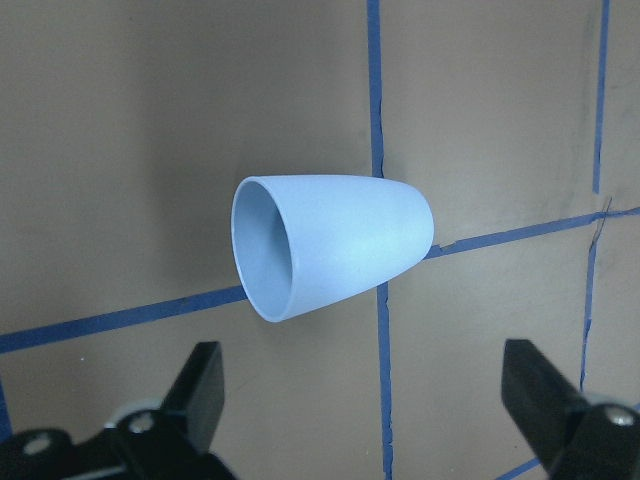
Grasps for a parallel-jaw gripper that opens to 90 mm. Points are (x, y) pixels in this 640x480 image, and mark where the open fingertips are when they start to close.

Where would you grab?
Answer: [[343, 308], [345, 159]]

